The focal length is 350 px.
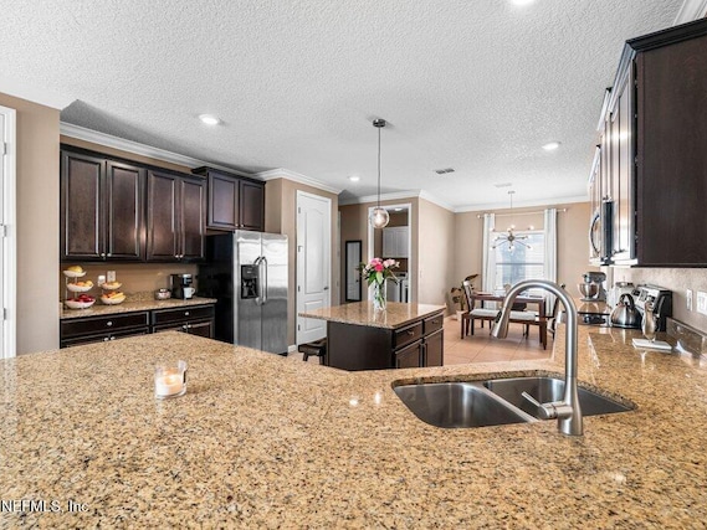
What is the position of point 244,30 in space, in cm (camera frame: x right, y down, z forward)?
(-62, -132, 198)

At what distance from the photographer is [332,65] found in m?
2.32

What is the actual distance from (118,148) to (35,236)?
1.54m

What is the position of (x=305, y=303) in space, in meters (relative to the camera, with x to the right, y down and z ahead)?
(-0.74, 0.58, 5.37)

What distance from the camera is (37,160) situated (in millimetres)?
2613

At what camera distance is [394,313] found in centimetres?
316

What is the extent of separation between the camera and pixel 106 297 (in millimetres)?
3425

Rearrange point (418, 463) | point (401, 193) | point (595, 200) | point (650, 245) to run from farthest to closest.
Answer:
point (401, 193), point (595, 200), point (650, 245), point (418, 463)

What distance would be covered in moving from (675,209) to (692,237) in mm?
128

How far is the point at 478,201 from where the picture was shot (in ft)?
24.9

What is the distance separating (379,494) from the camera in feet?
2.01

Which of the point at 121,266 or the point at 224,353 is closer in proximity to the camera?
the point at 224,353

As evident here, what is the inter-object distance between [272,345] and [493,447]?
403 cm

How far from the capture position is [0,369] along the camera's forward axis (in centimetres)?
130

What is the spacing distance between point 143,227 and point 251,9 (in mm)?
2609

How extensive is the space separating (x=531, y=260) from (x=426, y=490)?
7847 millimetres

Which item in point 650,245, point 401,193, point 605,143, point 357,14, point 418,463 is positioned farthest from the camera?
point 401,193

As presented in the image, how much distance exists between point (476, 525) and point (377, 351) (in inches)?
86.2

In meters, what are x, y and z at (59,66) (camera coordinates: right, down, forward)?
(-1.93, -1.30, 2.28)

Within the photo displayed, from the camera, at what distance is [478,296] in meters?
6.15

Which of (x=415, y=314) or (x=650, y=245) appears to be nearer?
(x=650, y=245)

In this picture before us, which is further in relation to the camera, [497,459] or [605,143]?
[605,143]

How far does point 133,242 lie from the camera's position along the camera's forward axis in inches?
139
